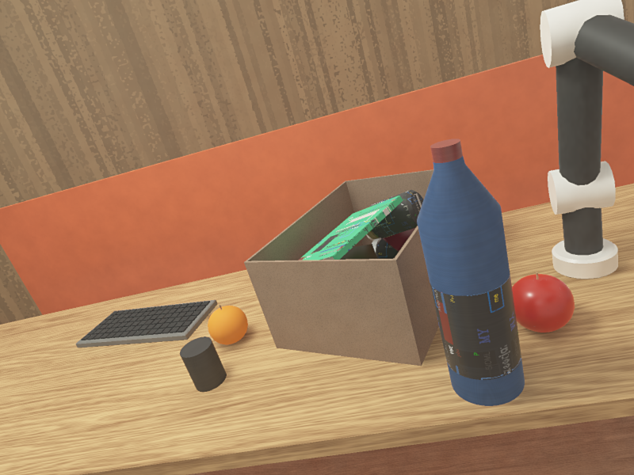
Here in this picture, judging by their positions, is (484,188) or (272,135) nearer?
(484,188)

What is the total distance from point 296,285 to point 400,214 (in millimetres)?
244

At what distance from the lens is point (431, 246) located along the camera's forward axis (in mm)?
462

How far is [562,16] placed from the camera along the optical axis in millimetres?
521

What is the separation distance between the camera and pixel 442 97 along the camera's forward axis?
3.627 ft

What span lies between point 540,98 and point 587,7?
2.057 feet

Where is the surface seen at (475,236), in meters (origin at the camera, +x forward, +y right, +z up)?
(0.434, 0.158, 0.001)

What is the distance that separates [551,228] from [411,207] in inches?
12.64

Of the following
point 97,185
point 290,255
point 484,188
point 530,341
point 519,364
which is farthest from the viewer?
point 97,185

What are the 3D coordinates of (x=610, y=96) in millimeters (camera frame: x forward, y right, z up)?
(1070, 725, 348)

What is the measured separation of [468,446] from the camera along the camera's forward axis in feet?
4.822

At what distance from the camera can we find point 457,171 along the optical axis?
1.437ft

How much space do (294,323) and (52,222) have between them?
1034 millimetres

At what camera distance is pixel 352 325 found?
2.099ft

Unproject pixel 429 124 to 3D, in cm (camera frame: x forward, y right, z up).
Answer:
(113.4, 29.4, 29.6)

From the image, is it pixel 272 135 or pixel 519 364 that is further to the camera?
pixel 272 135

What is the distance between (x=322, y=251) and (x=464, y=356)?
286 mm

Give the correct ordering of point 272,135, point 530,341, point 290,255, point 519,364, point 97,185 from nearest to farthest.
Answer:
point 519,364 → point 530,341 → point 290,255 → point 272,135 → point 97,185

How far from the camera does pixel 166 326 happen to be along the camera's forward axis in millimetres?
910

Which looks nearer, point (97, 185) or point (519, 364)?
point (519, 364)

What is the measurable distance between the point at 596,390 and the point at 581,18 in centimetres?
43.4

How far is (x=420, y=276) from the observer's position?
622mm

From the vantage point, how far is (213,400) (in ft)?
2.192
